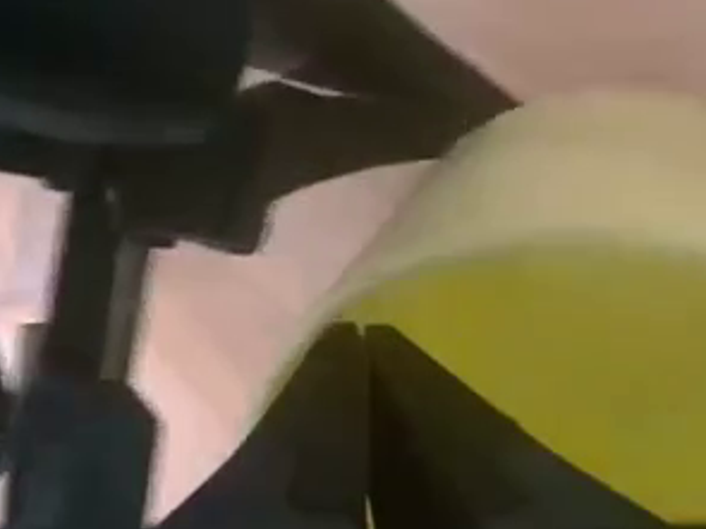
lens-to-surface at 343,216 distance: 0.220 m
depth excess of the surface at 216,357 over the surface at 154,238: 0.109 m
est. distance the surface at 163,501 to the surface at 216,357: 0.056 m
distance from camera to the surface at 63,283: 0.127 m
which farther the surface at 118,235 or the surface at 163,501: the surface at 163,501
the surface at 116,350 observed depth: 0.129 m
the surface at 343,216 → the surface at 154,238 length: 0.088 m
